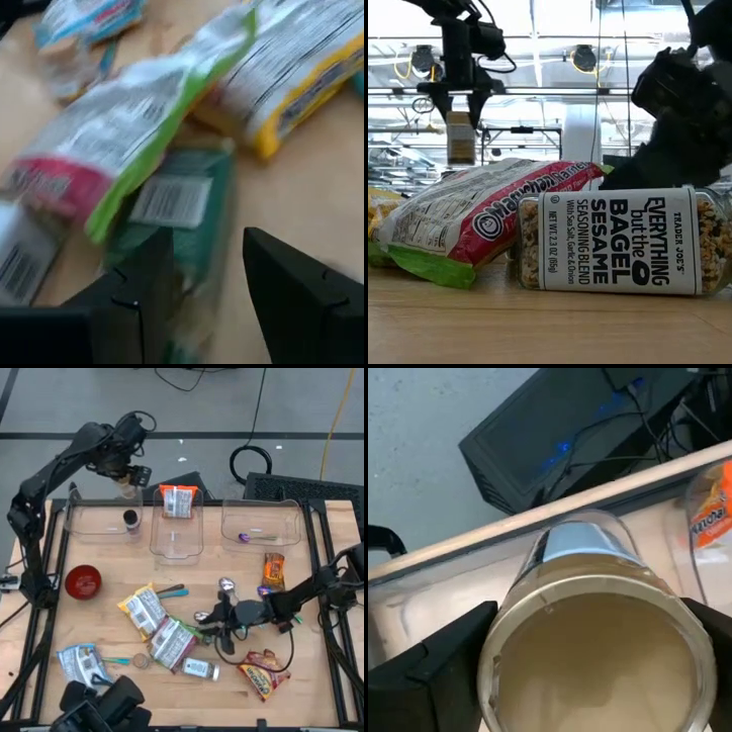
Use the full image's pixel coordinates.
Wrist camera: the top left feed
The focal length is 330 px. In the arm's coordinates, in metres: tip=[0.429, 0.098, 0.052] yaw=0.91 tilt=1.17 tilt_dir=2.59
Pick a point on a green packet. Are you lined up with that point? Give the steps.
Green packet: at (179, 206)
Spot straight below the gripper: (213, 258)
Error right in the image ≈ -0.010 m
Error up in the image ≈ 0.021 m
Image right, in the arm's axes = (cos(yaw), sin(yaw)) = (cos(0.91), sin(0.91)) = (0.614, 0.790)
Image up, in the arm's axes = (-sin(yaw), cos(yaw)) = (-0.790, 0.614)
Move = error right · image right + error up · image up = -0.010 · (0.614, 0.790) + 0.021 · (-0.790, 0.614) = (-0.023, 0.005) m
Goal = tip + move = (0.429, 0.098) + (-0.023, 0.005) = (0.406, 0.103) m
Length of the move = √((-0.023)² + 0.005²) = 0.024 m
Lined up (within 0.02 m)? 0.024 ≥ 0.02, so no
